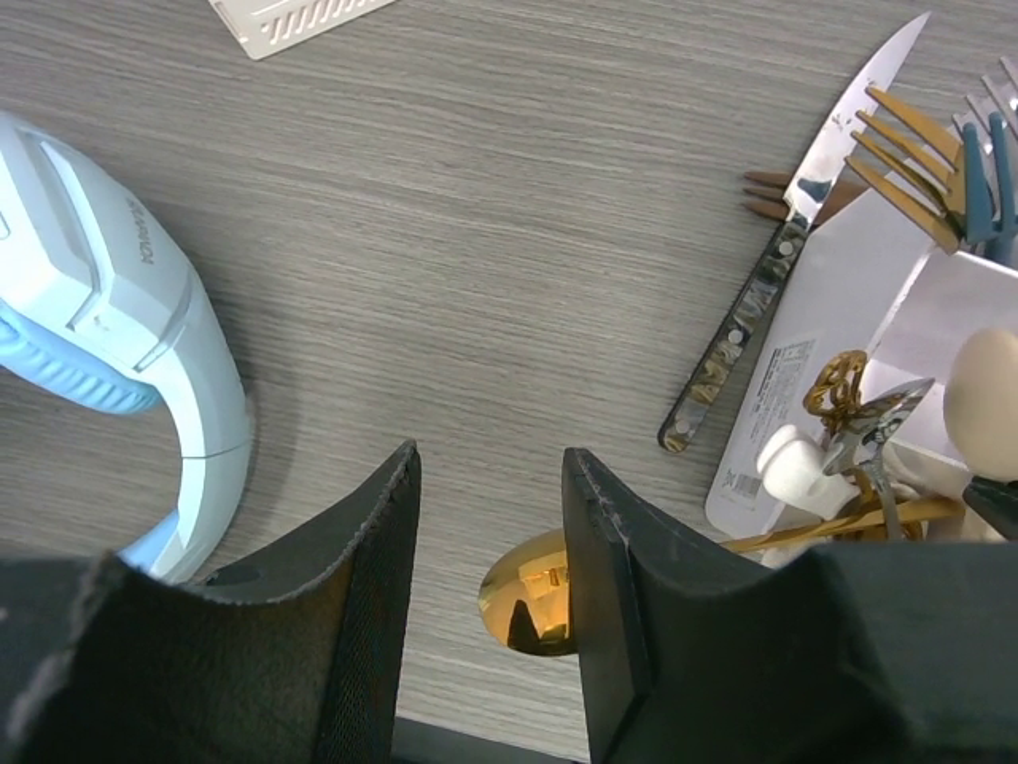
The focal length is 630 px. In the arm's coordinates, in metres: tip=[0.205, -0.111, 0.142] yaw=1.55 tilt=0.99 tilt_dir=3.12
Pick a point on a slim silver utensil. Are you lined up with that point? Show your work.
Slim silver utensil: pixel (856, 446)
Where the gripper would land if lowered straight down: (502, 458)
Offset right in the picture ≈ 0.092 m
Offset up in the picture ≈ 0.003 m
Picture right, in the arm's axes = (cos(yaw), sin(yaw)) = (cos(1.55), sin(1.55)) = (0.021, 1.000)
Picture up, in the arm's axes = (-sin(yaw), cos(yaw)) = (-1.000, 0.021)
Move = offset right × picture right + offset up × picture up = 0.092 × (0.021, 1.000) + 0.003 × (-1.000, 0.021) = (-0.001, 0.092) m
Target = tip + move = (0.205, -0.111) + (-0.001, 0.092) = (0.204, -0.019) m
Length of the move = √((-0.001)² + 0.092²) = 0.092 m
Lined up (within 0.02 m)? 0.092 ≥ 0.02, so no
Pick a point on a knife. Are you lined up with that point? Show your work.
Knife: pixel (807, 191)
Where the gripper would land if lowered straight down: (502, 458)
Offset right in the picture ≈ 0.138 m
Offset up in the picture ≈ 0.119 m
Picture right, in the arm's axes = (cos(yaw), sin(yaw)) = (cos(1.55), sin(1.55)) = (0.021, 1.000)
Picture up, in the arm's axes = (-sin(yaw), cos(yaw)) = (-1.000, 0.021)
Move = offset right × picture right + offset up × picture up = 0.138 × (0.021, 1.000) + 0.119 × (-1.000, 0.021) = (-0.116, 0.140) m
Target = tip + move = (0.205, -0.111) + (-0.116, 0.140) = (0.089, 0.029) m
Length of the move = √((-0.116)² + 0.140²) = 0.182 m
Lined up (within 0.02 m)? 0.182 ≥ 0.02, so no
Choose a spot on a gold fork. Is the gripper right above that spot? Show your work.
Gold fork: pixel (939, 179)
Where the gripper would land if lowered straight down: (502, 458)
Offset right in the picture ≈ 0.107 m
Offset up in the picture ≈ 0.066 m
Picture right, in the arm's axes = (cos(yaw), sin(yaw)) = (cos(1.55), sin(1.55)) = (0.021, 1.000)
Picture up, in the arm's axes = (-sin(yaw), cos(yaw)) = (-1.000, 0.021)
Move = offset right × picture right + offset up × picture up = 0.107 × (0.021, 1.000) + 0.066 × (-1.000, 0.021) = (-0.064, 0.108) m
Target = tip + move = (0.205, -0.111) + (-0.064, 0.108) = (0.141, -0.003) m
Length of the move = √((-0.064)² + 0.108²) = 0.126 m
Lined up (within 0.02 m)? 0.126 ≥ 0.02, so no
